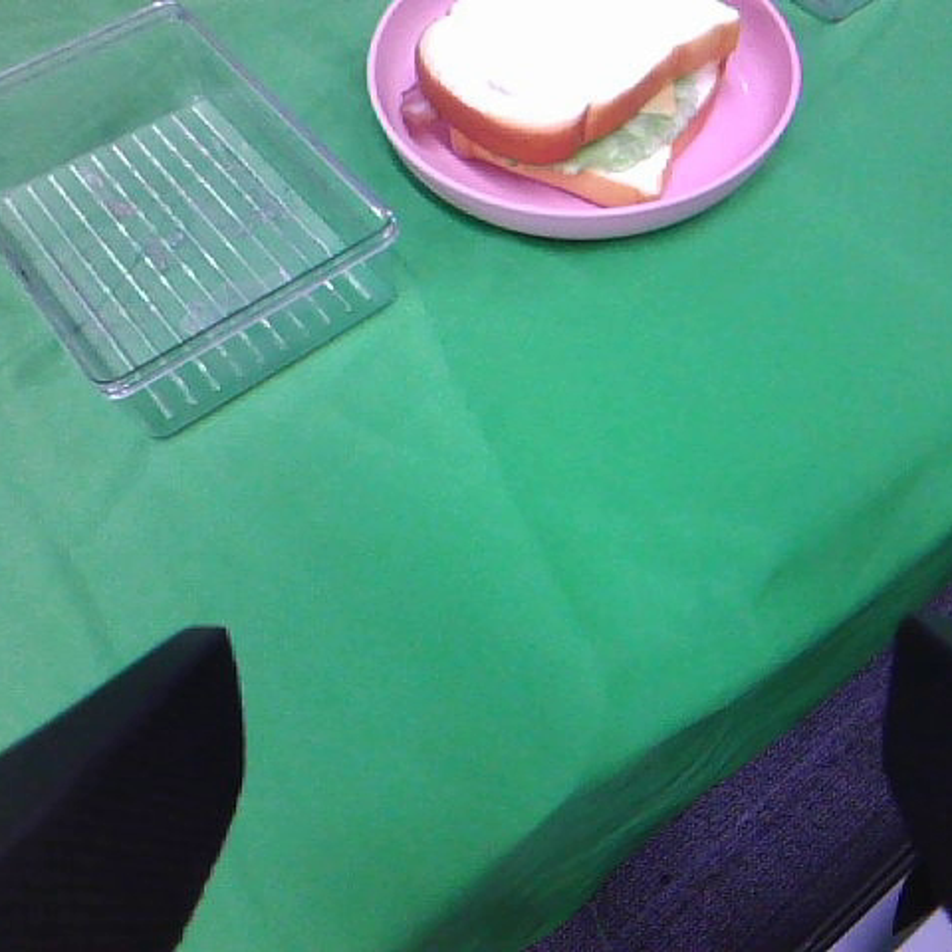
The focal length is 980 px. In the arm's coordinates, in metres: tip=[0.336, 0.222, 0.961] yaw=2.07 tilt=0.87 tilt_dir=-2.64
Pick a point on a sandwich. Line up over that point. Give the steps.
Sandwich: at (580, 90)
Going straight down, the gripper lands at: (544, 884)
Offset right in the image ≈ 0.012 m
Offset up in the image ≈ 0.314 m
Image right, in the arm's axes = (cos(yaw), sin(yaw)) = (cos(2.07), sin(2.07)) = (-0.479, 0.878)
Image up, in the arm's axes = (-sin(yaw), cos(yaw)) = (-0.878, -0.479)
Move = offset right × image right + offset up × image up = 0.012 × (-0.479, 0.878) + 0.314 × (-0.878, -0.479) = (-0.281, -0.140) m
New position = tip + move = (0.336, 0.222) + (-0.281, -0.140) = (0.055, 0.082) m
Length of the move = √((-0.281)² + (-0.140)²) = 0.314 m
Already lined up (within 0.02 m)? 0.314 ≥ 0.02, so no
